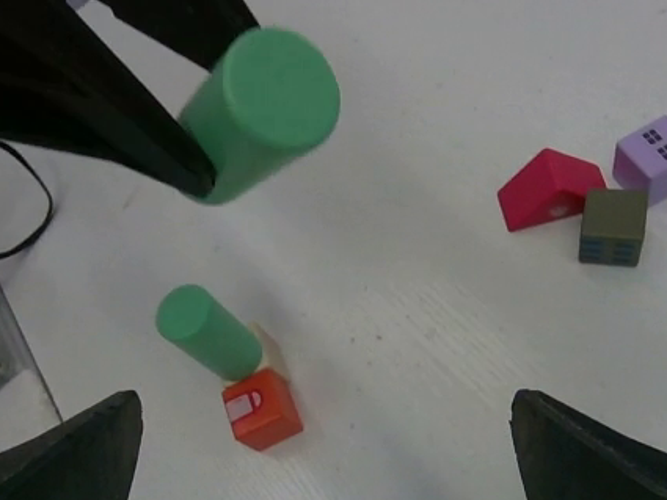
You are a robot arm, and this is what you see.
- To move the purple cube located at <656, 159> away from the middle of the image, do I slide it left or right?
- Right.
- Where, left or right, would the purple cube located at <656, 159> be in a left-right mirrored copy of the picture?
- Left.
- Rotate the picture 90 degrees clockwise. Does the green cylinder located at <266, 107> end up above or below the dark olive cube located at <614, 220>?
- Above.
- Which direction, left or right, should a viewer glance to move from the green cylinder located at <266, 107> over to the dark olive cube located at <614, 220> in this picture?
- Right.
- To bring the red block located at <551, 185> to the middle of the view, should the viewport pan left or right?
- Right.
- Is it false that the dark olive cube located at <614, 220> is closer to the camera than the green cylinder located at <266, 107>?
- Yes.
